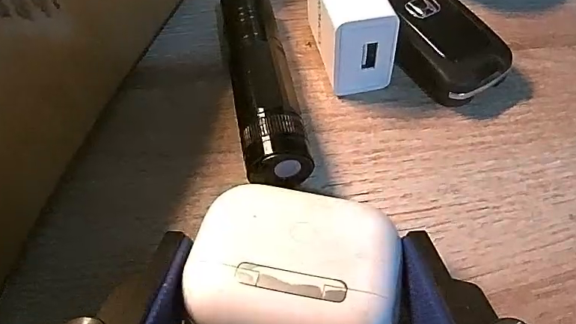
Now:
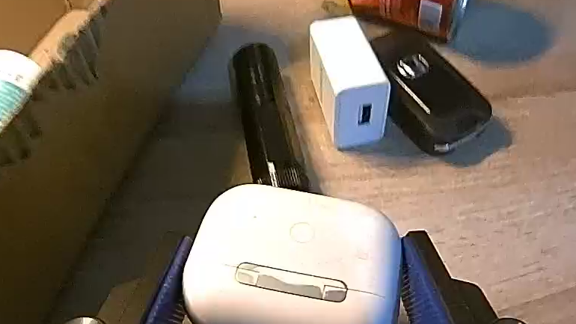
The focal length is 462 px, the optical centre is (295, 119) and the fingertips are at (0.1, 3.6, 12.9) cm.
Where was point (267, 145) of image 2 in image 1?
[257, 89]
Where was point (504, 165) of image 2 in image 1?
[526, 120]
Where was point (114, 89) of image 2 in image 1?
[82, 25]
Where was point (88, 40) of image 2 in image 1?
out of view
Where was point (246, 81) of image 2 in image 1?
[234, 21]
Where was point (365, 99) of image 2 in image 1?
[370, 36]
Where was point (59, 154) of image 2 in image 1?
[14, 96]
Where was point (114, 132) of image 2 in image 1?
[82, 76]
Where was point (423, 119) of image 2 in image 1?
[436, 63]
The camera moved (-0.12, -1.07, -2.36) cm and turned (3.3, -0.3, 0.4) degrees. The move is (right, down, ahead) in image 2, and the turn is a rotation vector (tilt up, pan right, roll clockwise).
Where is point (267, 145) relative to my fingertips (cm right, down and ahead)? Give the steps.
In image 1: (257, 89)
Lens distortion: small
Without the rotation = (257, 89) rotated by (-3.3, 0.3, -0.4) degrees = (259, 116)
Disparity in y = 116 − 145 = -29 px
Pixels from centre = 116 − 119 = -3 px
Depth = (focal length × move down − pixels from centre × move ahead) ÷ disparity = (462 × (-1.07) − (-3) × (-2.36)) ÷ (-29) = (-494.34 − 7.08) ÷ (-29) = -501.42 ÷ (-29) = 17.3 cm
Right of the camera = (x − centre x) × depth ÷ focal length = (267 − 295) × 17.3 ÷ 462 = -1.0 cm
Down from the camera = (y − centre y) × depth ÷ focal length = (145 − 119) × 17.3 ÷ 462 = 1.0 cm
Offset = (right, down, depth) − fingertips = (-1.0, 1.0, 17.3) − (0.1, 3.6, 12.9) = (-1.1, -2.6, 4.4) cm
Would closing now pinch that exact spot? no
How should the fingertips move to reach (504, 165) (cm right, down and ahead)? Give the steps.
In image 1: (526, 120)
Lens distortion: too large to triangulate
Depth by eye ≈ 17.7 cm
Right of the camera ≈ 8.7 cm
Down from the camera ≈ 1.9 cm
Offset = (right, down, depth) − fingertips = (8.7, 1.9, 17.7) − (0.1, 3.6, 12.9) = (8.6, -1.7, 4.8) cm
Would closing now pinch that exact spot? no
